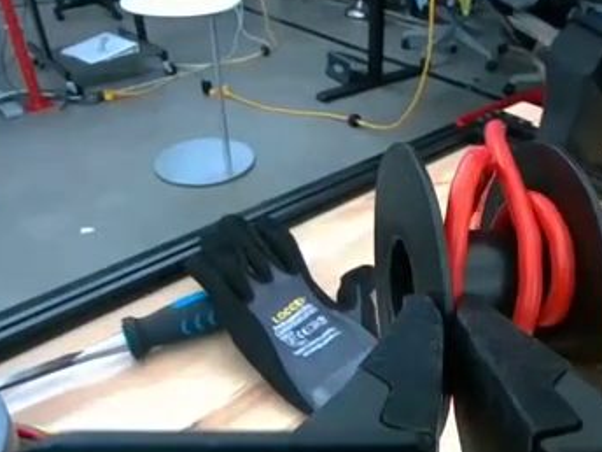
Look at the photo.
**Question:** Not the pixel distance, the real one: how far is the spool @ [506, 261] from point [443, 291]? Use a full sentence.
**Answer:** The estimated distance from point [443, 291] to the spool @ [506, 261] is 0.03 metres.

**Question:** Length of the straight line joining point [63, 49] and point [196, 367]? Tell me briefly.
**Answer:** Between point [63, 49] and point [196, 367], the distance is 3.27 metres.

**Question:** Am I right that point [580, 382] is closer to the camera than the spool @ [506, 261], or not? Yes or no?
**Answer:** yes

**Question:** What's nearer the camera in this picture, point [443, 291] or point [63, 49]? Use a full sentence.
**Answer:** In this photo, of point [443, 291] and point [63, 49], the one closer to the camera is point [443, 291].

